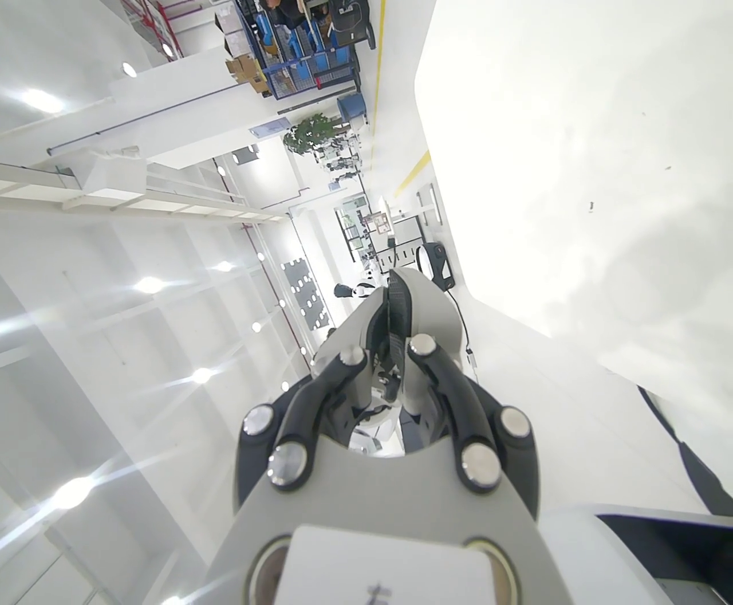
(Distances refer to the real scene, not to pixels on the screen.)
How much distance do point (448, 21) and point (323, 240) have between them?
7341 millimetres

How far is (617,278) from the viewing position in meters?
0.271

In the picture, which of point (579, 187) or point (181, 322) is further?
point (181, 322)

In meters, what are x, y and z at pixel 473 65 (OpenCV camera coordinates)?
(0.129, -0.330, 0.388)

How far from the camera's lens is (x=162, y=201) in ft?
14.602

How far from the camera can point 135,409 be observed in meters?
3.734

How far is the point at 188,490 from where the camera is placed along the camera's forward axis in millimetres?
3988

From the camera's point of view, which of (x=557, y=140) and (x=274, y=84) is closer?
(x=557, y=140)

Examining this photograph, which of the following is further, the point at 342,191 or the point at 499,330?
the point at 342,191

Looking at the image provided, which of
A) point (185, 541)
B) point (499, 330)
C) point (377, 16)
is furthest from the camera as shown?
point (185, 541)

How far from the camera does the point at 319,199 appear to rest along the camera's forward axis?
282.00 inches

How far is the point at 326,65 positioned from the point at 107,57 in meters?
3.521

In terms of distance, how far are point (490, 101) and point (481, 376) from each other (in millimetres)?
3632

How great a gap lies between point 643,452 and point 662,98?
5.676 feet

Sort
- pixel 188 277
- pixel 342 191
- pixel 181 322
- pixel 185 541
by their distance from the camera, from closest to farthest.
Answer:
pixel 185 541 → pixel 181 322 → pixel 188 277 → pixel 342 191

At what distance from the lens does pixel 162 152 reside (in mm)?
4016

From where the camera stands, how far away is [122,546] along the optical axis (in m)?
3.363

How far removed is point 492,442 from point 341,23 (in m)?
4.163

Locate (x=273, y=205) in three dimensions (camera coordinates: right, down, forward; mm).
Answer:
(-3265, -2204, 7219)

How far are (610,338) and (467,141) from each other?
0.396 meters

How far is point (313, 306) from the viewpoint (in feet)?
26.031

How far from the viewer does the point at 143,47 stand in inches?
184.46

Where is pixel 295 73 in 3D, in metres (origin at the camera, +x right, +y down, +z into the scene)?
(-1.419, -3.206, 3.910)
